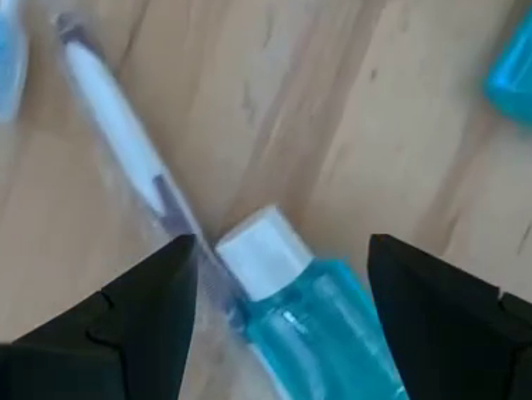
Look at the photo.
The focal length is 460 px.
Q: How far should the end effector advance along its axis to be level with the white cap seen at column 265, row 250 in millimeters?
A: approximately 21 millimeters
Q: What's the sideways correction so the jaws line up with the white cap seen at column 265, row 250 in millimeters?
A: left: 3 millimeters
